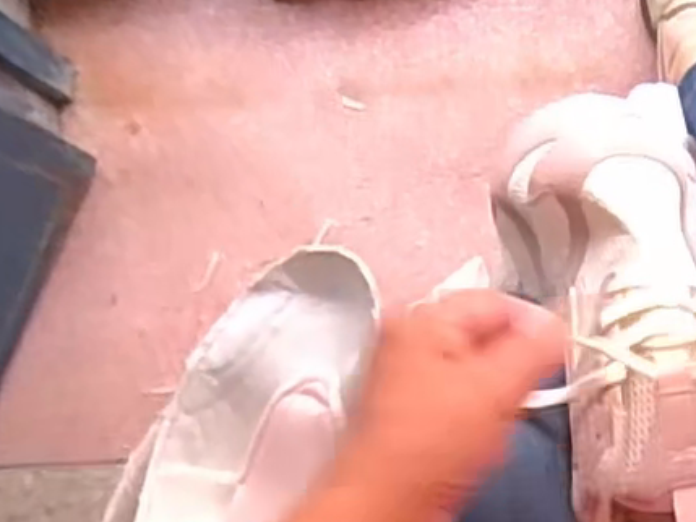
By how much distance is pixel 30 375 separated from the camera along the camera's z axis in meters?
1.00

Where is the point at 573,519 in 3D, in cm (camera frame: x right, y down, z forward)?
(10.4, 12.1, 46.6)

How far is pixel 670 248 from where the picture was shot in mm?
473

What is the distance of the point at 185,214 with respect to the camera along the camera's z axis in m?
1.00

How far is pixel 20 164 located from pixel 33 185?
23 millimetres

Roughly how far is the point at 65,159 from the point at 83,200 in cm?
4.7

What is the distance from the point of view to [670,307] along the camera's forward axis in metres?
0.45

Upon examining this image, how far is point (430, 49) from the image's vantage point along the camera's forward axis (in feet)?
3.18

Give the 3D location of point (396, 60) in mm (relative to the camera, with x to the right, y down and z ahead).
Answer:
(52, -180, 975)

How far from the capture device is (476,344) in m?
0.39

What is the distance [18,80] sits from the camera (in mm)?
994

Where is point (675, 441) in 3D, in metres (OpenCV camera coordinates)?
(0.144, 0.080, 0.435)

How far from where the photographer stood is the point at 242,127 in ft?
3.30

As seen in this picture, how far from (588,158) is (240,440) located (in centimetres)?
26.7

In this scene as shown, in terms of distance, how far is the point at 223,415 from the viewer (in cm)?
61.8
